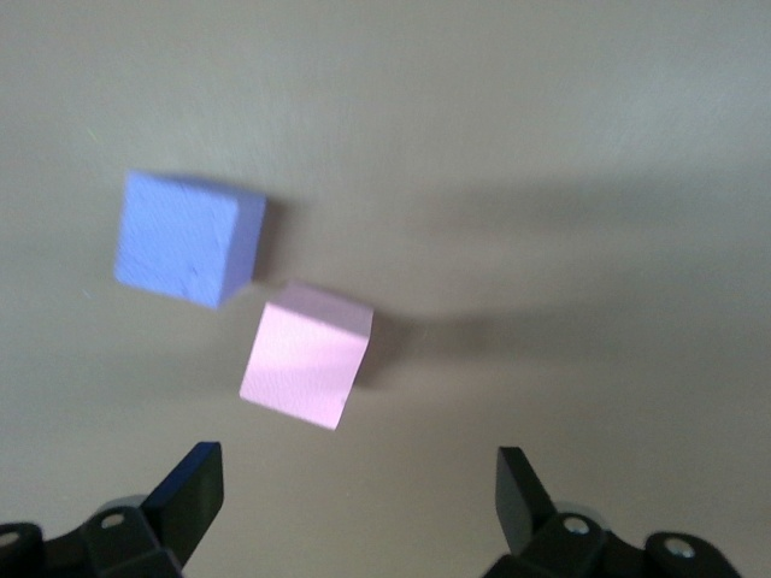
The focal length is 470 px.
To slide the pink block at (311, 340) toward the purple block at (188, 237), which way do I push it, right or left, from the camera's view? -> Left
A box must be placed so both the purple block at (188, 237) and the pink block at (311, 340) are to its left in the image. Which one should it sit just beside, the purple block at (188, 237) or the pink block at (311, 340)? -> The pink block
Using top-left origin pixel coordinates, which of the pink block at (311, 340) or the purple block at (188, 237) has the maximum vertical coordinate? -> The pink block
